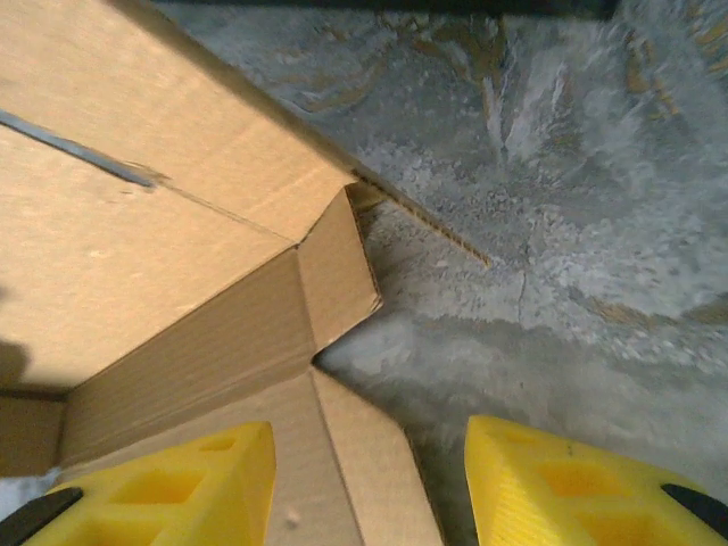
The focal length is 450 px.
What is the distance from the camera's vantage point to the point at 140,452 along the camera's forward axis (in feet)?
0.634

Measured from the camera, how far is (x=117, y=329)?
0.183 metres

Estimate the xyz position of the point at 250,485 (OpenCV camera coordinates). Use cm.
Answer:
(-2.0, 3.7, 7.7)

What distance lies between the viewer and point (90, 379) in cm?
22.7

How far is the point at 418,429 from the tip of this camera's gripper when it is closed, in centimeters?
3.1

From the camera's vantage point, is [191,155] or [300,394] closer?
[191,155]

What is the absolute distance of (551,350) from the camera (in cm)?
10.0

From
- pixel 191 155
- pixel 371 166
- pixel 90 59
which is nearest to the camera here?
pixel 90 59

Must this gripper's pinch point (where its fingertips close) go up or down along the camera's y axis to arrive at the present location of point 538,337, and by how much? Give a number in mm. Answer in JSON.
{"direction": "up", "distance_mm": 21}

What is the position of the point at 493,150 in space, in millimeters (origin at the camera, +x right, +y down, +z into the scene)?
(32, -31, 110)

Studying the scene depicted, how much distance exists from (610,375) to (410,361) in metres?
0.050

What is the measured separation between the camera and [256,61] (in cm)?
17.0

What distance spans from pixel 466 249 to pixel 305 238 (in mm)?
51

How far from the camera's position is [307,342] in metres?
0.140

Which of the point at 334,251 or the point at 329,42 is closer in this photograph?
the point at 334,251

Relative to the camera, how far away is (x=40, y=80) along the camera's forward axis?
0.082 meters

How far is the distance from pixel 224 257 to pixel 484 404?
0.092m

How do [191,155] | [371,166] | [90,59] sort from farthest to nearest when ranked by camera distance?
[371,166]
[191,155]
[90,59]

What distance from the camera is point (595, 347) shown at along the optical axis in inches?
3.73

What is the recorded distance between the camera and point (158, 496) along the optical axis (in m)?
0.072

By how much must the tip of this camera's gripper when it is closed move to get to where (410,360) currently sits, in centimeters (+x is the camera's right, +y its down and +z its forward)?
(1.1, -1.1, 3.0)

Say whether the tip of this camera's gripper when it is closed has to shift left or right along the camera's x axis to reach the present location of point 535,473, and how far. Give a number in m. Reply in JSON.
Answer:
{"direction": "right", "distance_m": 0.025}

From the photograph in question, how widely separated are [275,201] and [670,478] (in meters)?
0.102

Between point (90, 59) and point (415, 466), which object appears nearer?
point (90, 59)

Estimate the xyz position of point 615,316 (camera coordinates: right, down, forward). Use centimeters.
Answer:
(5.3, 0.9, 9.3)

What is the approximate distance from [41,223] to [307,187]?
74 millimetres
